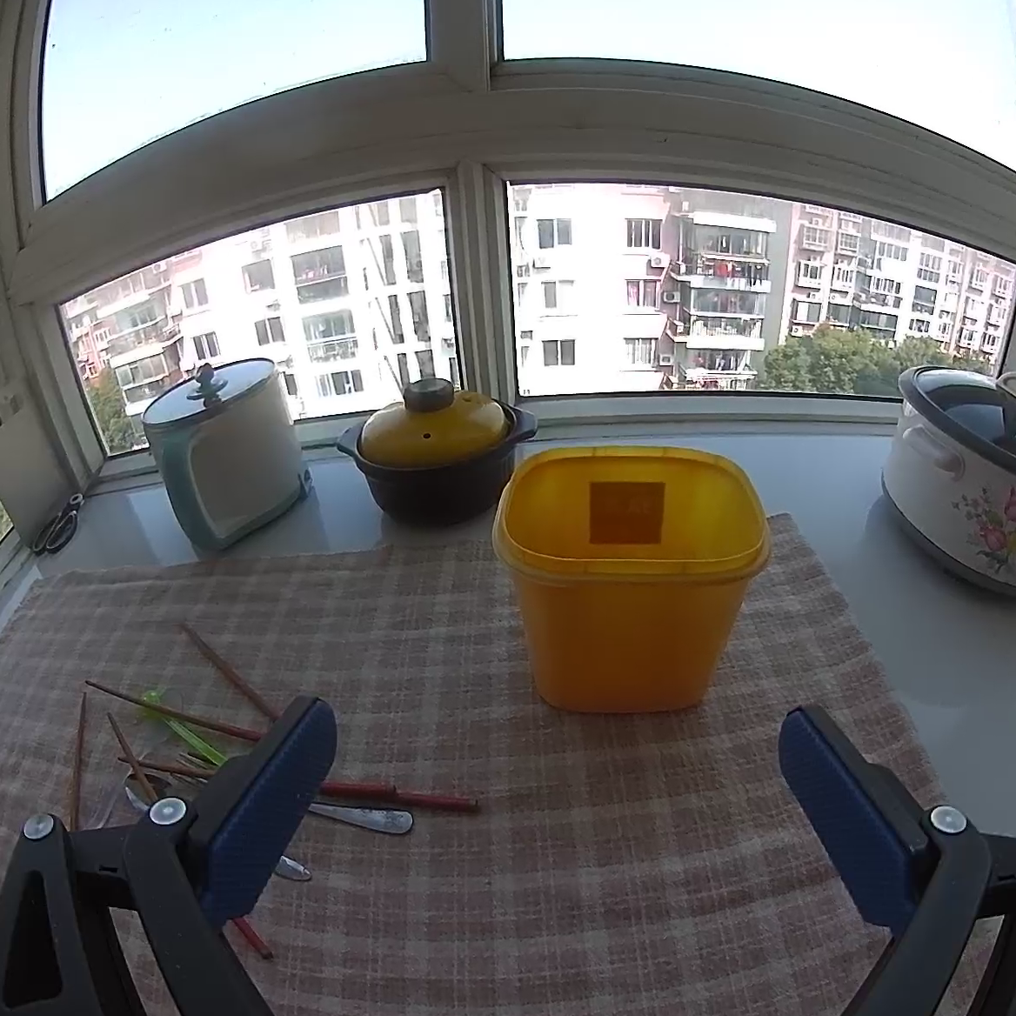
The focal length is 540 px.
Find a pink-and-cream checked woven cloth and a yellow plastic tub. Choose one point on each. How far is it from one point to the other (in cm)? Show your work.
Pink-and-cream checked woven cloth: pixel (642, 899), depth ≈ 24.1 cm
Yellow plastic tub: pixel (646, 632), depth ≈ 27.6 cm
Difference across the image ≈ 14.5 cm
Depth difference = 27.6 − 24.1 = 3.5 cm
Distance = √(difference across the image² + depth difference²) = √(14.5² + 3.5²) = 14.9 cm
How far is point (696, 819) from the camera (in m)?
0.276
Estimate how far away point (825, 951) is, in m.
0.199
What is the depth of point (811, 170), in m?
0.442
